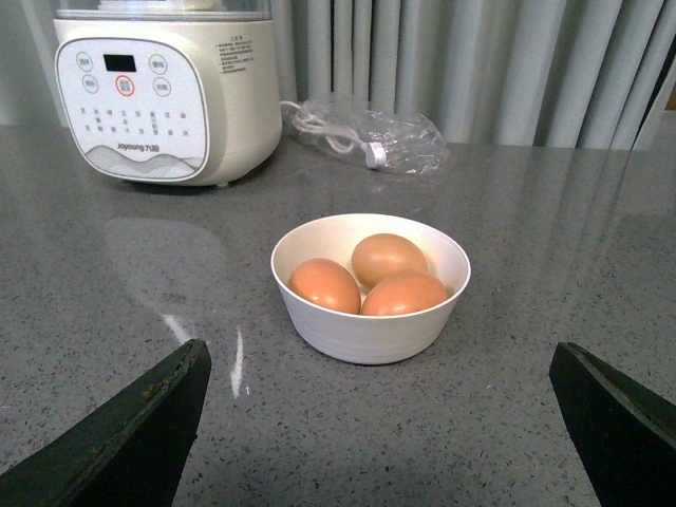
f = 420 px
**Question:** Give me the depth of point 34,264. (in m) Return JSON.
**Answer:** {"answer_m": 0.329}

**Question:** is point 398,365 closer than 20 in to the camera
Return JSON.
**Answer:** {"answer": true}

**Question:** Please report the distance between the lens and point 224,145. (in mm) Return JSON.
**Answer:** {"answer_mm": 414}

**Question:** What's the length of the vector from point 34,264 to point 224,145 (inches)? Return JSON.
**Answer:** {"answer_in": 7.6}

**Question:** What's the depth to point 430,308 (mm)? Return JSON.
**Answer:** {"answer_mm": 208}

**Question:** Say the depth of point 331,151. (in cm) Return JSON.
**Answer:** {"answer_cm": 56.8}

